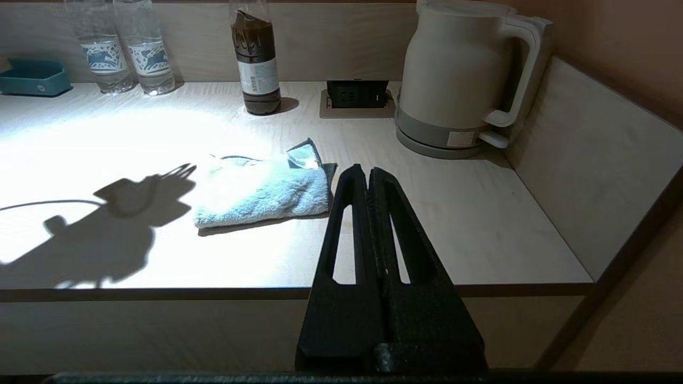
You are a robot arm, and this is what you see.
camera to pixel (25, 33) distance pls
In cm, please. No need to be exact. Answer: 66
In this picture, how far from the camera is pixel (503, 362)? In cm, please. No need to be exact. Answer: 42
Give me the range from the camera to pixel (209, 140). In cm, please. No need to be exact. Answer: 53
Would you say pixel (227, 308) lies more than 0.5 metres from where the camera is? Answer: No.
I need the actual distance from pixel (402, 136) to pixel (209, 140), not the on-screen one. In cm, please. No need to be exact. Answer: 29
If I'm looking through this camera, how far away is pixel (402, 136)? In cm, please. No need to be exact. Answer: 52
